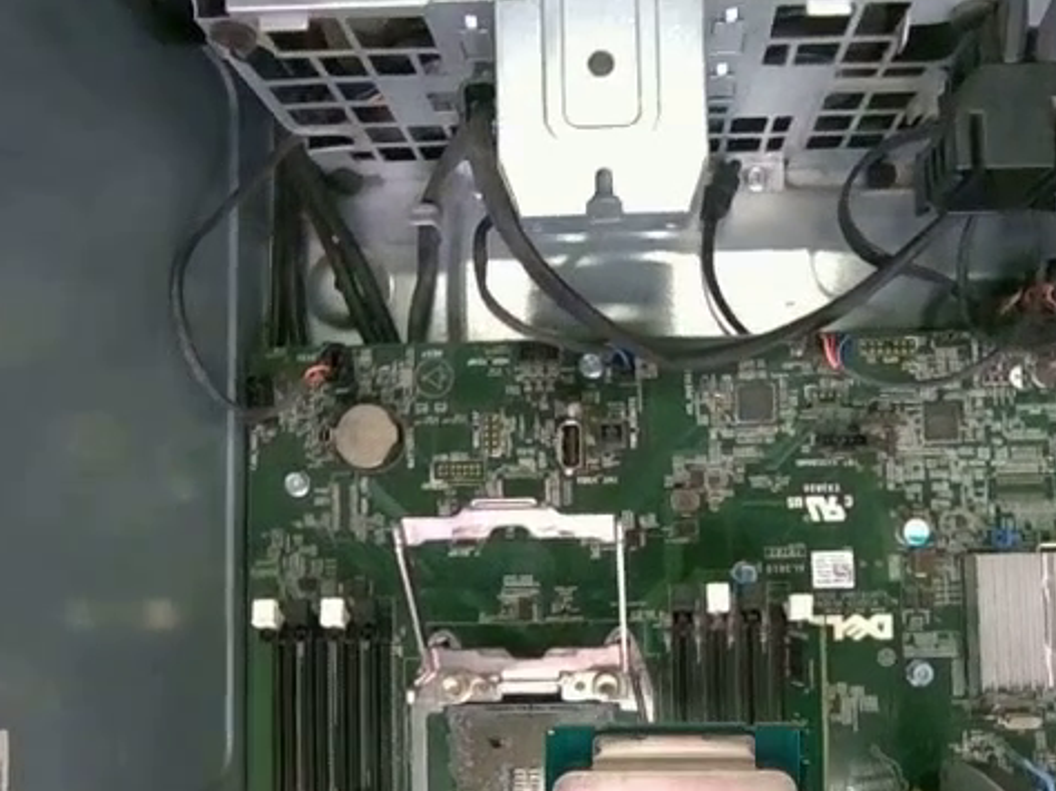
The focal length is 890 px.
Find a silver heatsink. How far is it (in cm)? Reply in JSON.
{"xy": [1043, 609], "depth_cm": 26.5}
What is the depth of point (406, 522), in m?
0.279
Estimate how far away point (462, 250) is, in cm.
30.0
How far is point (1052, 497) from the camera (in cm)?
27.6
